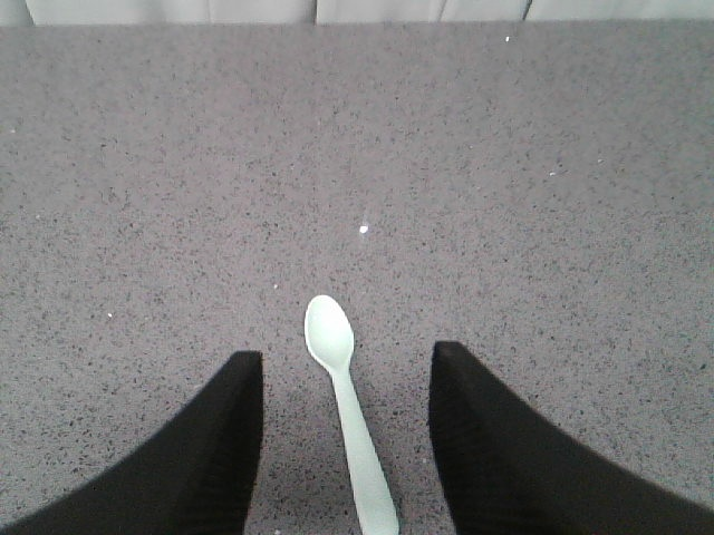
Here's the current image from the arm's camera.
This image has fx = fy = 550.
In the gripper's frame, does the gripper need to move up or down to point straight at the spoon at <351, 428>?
Down.
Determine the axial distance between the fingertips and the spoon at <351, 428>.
170 mm.
